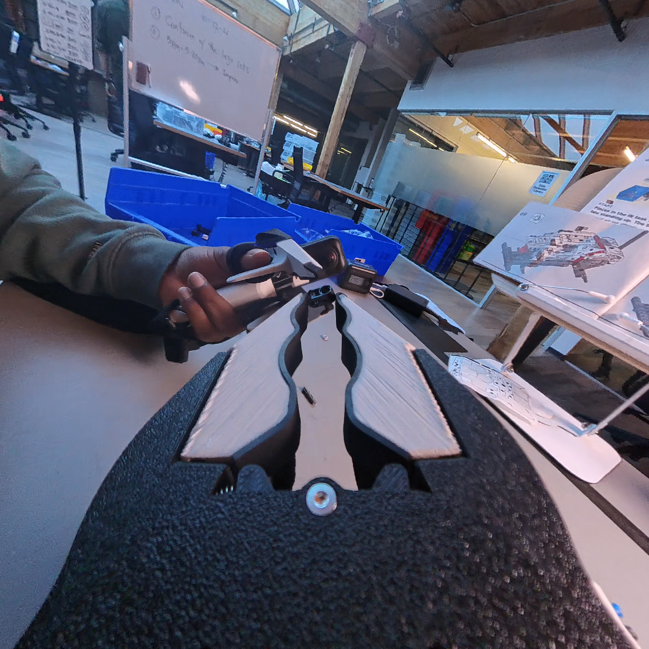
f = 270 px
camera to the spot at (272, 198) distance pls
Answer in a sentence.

The estimated depth of the spot at (272, 198) from the camera is 302.2 cm.

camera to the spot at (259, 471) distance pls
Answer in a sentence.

The estimated depth of the spot at (259, 471) from the camera is 5.9 cm.

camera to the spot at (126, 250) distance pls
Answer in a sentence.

The estimated depth of the spot at (126, 250) from the camera is 28.5 cm.

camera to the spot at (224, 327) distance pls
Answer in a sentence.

The estimated depth of the spot at (224, 327) from the camera is 23.2 cm.

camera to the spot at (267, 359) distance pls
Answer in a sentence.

The estimated depth of the spot at (267, 359) from the camera is 9.2 cm.

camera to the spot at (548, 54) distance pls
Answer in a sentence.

The estimated depth of the spot at (548, 54) from the camera is 334.1 cm.

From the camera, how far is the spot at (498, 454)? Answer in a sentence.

Measured from the camera, the spot at (498, 454) is 6.4 cm away.

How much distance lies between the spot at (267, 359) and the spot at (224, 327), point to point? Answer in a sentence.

The distance of the spot at (267, 359) from the spot at (224, 327) is about 15.5 cm.

